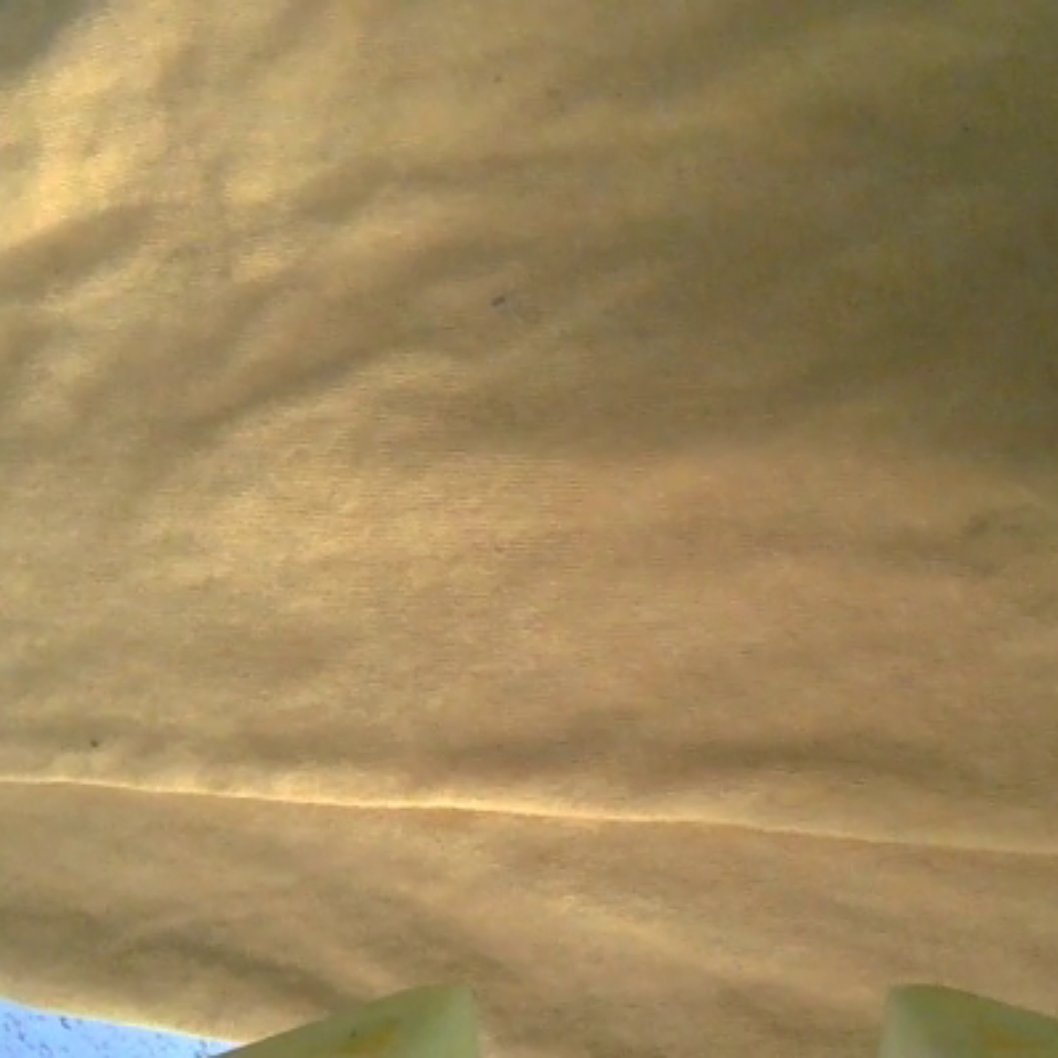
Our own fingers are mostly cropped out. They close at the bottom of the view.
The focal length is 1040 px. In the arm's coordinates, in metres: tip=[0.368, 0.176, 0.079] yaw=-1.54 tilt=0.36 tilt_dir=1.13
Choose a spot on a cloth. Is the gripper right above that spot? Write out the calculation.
Cloth: at (676, 525)
Where the gripper would land: (814, 756)
Offset right in the picture ≈ -0.020 m
Offset up in the picture ≈ 0.034 m
Picture right, in the arm's axes = (cos(yaw), sin(yaw)) = (cos(-1.54), sin(-1.54)) = (0.031, -1.000)
Picture up, in the arm's axes = (-sin(yaw), cos(yaw)) = (1.000, 0.031)
Move = offset right * picture right + offset up * picture up = -0.020 * (0.031, -1.000) + 0.034 * (1.000, 0.031) = (0.033, 0.021) m
New position = tip + move = (0.368, 0.176) + (0.033, 0.021) = (0.401, 0.197) m
Length of the move = sqrt(0.033^2 + 0.021^2) = 0.039 m
Lined up (within 0.02 m)? 0.039 >= 0.02, so no
